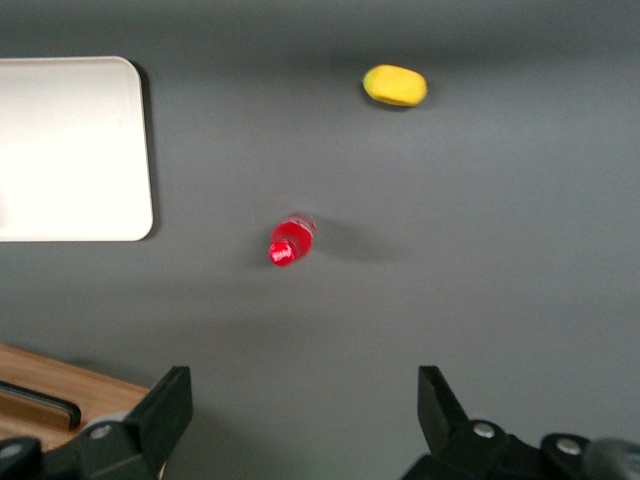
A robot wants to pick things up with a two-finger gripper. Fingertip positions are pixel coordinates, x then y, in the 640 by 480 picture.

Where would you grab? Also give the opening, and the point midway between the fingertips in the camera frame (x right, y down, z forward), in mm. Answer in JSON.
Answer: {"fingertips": [[267, 230], [307, 256]], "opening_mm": 53, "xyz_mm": [-41, 4, 430]}

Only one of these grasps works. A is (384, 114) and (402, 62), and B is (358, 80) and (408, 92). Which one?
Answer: A

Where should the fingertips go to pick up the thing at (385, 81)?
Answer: [[366, 69], [421, 105]]

